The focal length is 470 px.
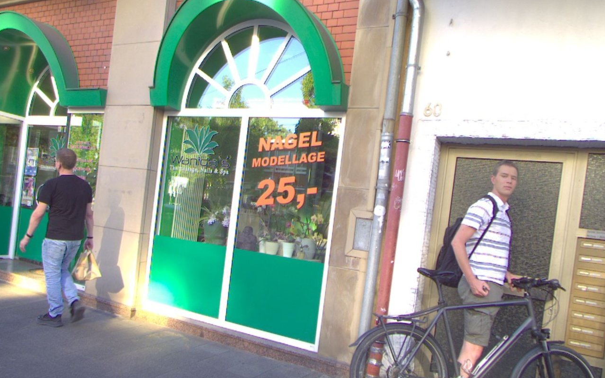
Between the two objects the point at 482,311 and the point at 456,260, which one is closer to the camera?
the point at 482,311

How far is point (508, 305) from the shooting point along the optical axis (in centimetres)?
340

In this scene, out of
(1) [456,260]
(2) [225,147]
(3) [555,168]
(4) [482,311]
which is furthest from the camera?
(2) [225,147]

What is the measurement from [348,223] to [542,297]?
1715 millimetres

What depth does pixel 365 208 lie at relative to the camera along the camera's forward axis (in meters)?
4.30

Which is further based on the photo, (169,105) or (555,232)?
(169,105)

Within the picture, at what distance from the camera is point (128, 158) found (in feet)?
18.3

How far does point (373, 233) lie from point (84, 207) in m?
2.93

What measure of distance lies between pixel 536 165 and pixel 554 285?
1.10 meters

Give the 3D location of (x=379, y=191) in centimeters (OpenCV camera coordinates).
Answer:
(68, 3, 424)

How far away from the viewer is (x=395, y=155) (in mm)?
4267

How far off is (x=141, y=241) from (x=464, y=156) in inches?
143

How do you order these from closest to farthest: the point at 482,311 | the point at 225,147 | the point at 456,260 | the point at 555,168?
the point at 482,311 < the point at 456,260 < the point at 555,168 < the point at 225,147

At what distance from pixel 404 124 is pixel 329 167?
820 centimetres

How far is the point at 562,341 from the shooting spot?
378 cm

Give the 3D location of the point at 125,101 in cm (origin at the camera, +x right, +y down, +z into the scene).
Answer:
(-213, -100, 569)

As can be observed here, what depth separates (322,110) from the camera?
15.3 ft

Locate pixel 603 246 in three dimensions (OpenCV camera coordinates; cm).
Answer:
(239, 44, 376)

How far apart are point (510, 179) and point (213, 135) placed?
3.08m

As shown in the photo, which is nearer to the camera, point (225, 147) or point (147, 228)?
point (147, 228)

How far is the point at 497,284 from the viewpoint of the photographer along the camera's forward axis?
11.4 feet

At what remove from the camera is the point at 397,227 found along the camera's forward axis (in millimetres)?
4091

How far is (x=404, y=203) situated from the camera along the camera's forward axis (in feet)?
13.7
